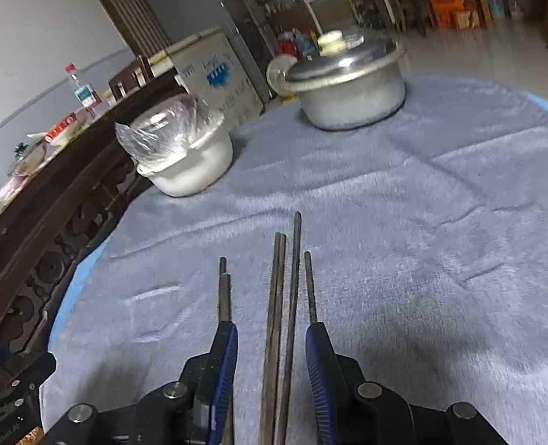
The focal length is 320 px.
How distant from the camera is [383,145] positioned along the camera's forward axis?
0.397 meters

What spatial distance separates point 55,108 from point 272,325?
189.3cm

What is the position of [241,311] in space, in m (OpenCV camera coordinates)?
(-0.031, 0.083, 0.290)

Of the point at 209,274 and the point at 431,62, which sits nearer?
the point at 209,274

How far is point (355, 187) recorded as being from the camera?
354mm

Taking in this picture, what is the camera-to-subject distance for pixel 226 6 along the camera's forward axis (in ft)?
7.662

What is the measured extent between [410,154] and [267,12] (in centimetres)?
442.1

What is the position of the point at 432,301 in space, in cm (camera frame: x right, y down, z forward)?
(12.1, 5.8, 21.4)

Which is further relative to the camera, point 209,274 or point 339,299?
point 209,274

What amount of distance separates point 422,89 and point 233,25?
2.527 m

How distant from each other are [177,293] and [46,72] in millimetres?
1893

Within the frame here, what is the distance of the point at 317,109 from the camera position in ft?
1.534

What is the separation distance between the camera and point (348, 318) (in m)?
0.236

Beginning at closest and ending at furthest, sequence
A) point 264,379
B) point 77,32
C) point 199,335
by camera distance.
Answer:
point 264,379 < point 199,335 < point 77,32

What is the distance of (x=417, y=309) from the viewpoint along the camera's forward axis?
0.705ft

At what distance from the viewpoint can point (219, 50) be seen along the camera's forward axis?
2.117 metres

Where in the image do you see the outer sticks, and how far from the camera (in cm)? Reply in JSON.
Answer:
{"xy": [224, 296], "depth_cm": 31.3}

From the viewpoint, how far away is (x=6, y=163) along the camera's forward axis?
1127 mm

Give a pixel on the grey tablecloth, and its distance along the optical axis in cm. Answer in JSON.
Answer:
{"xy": [469, 296], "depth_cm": 20.0}
